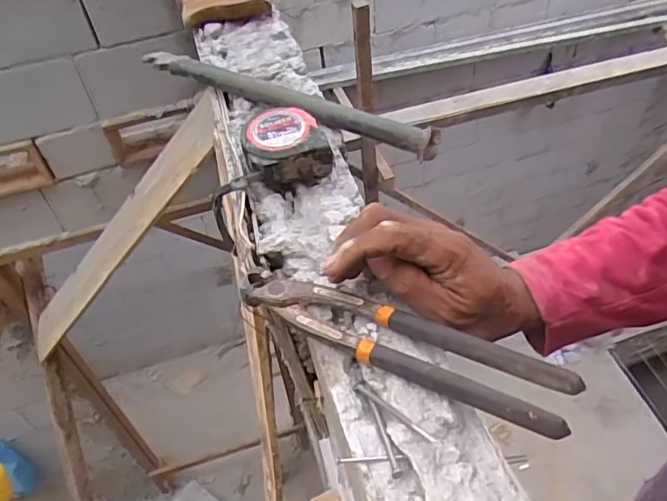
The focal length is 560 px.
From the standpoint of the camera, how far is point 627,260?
1.273 feet

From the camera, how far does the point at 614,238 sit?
15.55 inches

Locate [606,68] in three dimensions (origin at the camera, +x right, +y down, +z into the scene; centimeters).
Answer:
(120.3, -80.1, 247.2)

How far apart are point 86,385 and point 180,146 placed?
1409 mm

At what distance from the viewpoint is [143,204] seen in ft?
5.27

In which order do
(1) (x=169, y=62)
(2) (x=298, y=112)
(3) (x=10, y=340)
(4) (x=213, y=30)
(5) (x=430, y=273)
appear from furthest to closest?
(3) (x=10, y=340) → (4) (x=213, y=30) → (1) (x=169, y=62) → (2) (x=298, y=112) → (5) (x=430, y=273)

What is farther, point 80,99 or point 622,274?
point 80,99

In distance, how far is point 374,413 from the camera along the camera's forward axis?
0.34 metres

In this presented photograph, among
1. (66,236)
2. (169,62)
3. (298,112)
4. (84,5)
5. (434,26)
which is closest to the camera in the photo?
(298,112)

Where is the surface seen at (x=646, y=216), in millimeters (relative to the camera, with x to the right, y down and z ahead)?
(225, -24, 403)

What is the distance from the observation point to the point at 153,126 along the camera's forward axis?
1664 mm

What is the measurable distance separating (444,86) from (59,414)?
217.5cm

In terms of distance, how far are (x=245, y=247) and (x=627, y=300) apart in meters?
0.27

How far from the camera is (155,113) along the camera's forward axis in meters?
1.63

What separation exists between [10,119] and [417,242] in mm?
1547

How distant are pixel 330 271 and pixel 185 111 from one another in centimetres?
144.9

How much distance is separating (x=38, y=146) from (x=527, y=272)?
5.207 feet

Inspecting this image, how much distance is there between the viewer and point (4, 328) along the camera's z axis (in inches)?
80.60

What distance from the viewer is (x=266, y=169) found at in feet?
1.48

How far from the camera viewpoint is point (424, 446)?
311mm

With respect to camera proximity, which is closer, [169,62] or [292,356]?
[292,356]

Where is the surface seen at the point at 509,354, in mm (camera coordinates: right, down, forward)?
(101, 60, 322)

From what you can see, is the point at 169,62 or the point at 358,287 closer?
the point at 358,287
